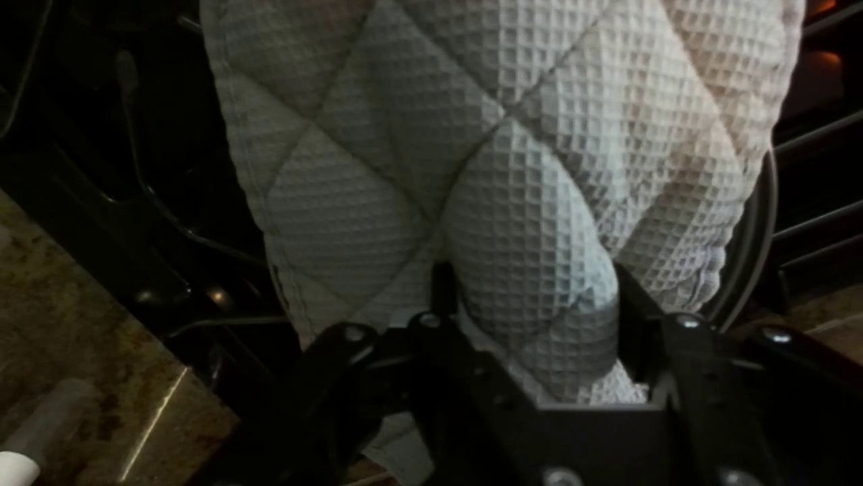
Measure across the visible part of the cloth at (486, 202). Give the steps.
True size ≈ 15.6 cm
Edges: (248, 202), (744, 202)
Size in the image = 744 − 248 = 496 px
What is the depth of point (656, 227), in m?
0.16
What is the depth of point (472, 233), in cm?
13.5
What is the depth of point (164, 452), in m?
0.45
